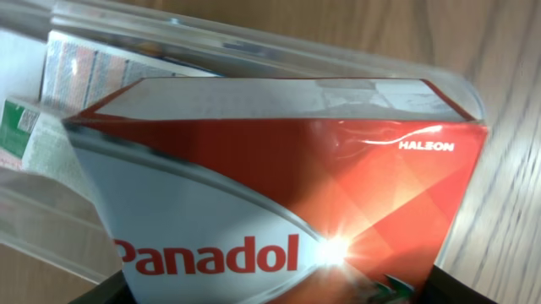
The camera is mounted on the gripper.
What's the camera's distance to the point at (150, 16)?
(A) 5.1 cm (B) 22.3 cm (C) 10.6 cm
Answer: B
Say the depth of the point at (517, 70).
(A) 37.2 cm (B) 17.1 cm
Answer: B
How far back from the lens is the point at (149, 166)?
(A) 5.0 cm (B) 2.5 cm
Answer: A
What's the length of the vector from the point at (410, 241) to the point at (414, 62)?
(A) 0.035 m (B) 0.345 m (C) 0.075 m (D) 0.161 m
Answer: D
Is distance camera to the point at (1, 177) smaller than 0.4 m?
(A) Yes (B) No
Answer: A
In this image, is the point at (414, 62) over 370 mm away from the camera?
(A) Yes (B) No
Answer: B
